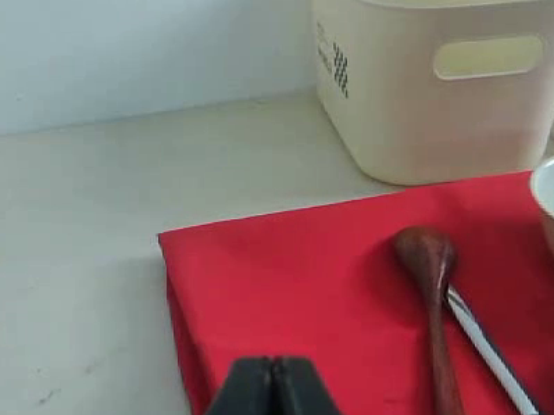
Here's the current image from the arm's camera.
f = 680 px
What is the distance between the spot at pixel x=507, y=145 and the small label at x=335, y=61, measured point to point? Roughly is fine. Use a full sentence. The spot at pixel x=507, y=145 and the small label at x=335, y=61 are 16 centimeters apart.
Where along the depth axis is the small label at x=335, y=61, counting from the camera? Roughly is fine. Use a full sentence. Along the camera's viewing axis, the small label at x=335, y=61 is 59 centimeters out.
What distance is there between the spot at pixel x=182, y=174 and the spot at pixel x=72, y=106? Roughly is fine. Use a full sentence. The Euclidean distance from the spot at pixel x=182, y=174 to the spot at pixel x=72, y=106 measures 16 centimeters.
From where this photo was taken, how far away is the spot at pixel x=72, y=106? Roughly is fine. Use a full sentence. The spot at pixel x=72, y=106 lies at roughly 65 centimeters from the camera.
Of the spot at pixel x=179, y=24 and the spot at pixel x=79, y=201, which lies nearer to the camera? Use a full sentence. Between the spot at pixel x=179, y=24 and the spot at pixel x=79, y=201, the one more in the foreground is the spot at pixel x=79, y=201.
